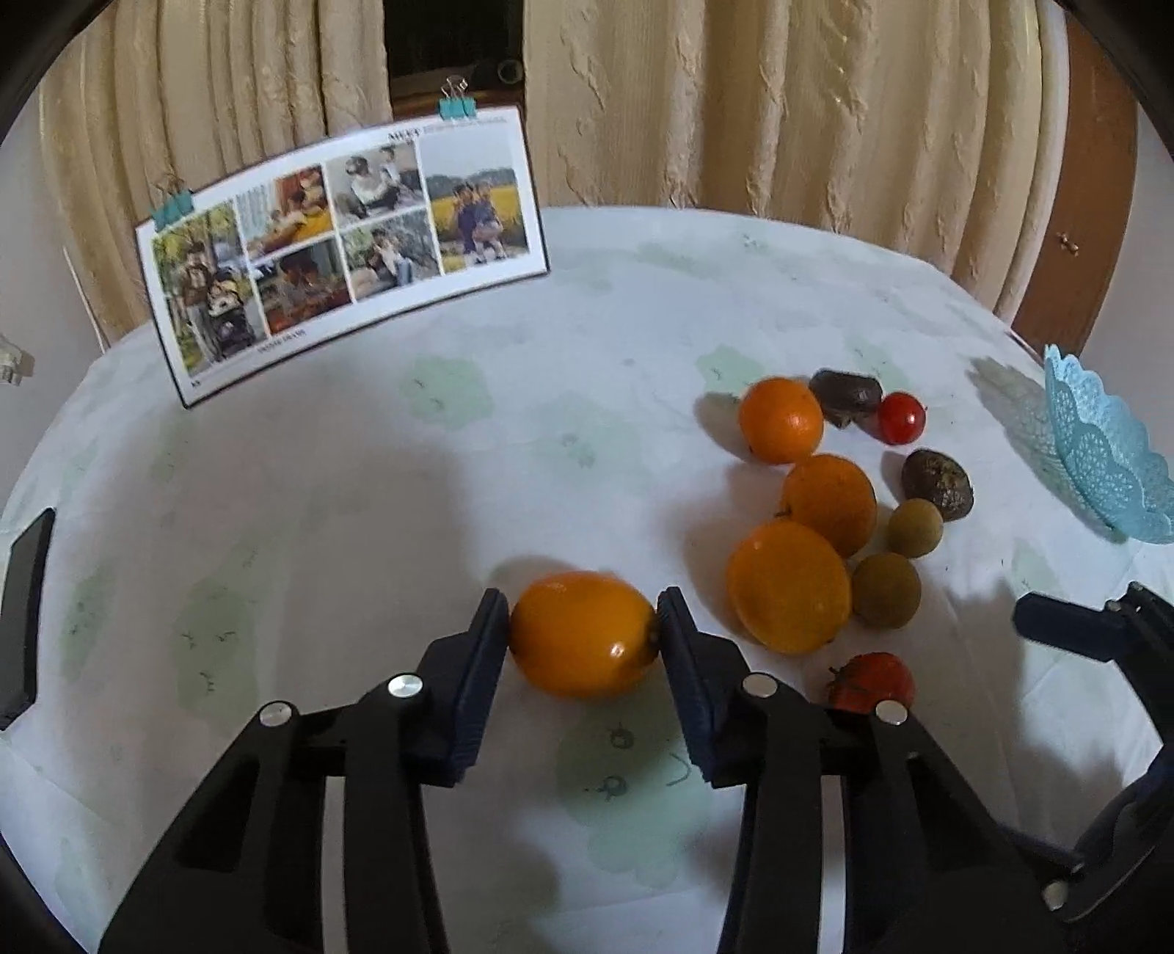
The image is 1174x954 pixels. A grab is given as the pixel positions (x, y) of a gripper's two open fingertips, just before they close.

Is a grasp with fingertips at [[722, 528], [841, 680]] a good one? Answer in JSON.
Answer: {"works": true}

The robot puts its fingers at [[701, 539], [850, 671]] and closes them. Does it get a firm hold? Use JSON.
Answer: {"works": true}

